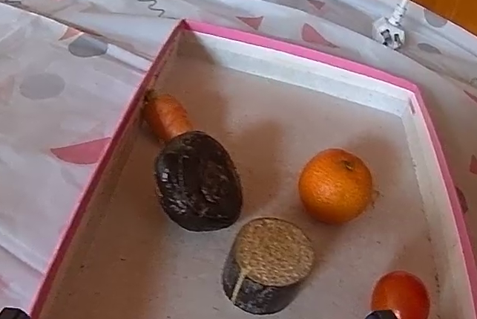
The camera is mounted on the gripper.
[request] In the picture, if the carrot at (167, 113) slid a little to the left, would the sideways gap between the carrot at (167, 113) and the cut dark cylinder at (269, 274) widen?
[a] yes
[b] no
[reply] [a] yes
[request] Of the dark wrinkled fruit at (197, 180) and the cut dark cylinder at (269, 274), how many sit further left in the photo than the cut dark cylinder at (269, 274): one or none?
[a] none
[b] one
[reply] [b] one
[request] Using the usual image convention with the origin at the top-left corner, which has a smaller row index: the cut dark cylinder at (269, 274) or the carrot at (167, 113)?
[a] the carrot
[b] the cut dark cylinder
[reply] [a] the carrot
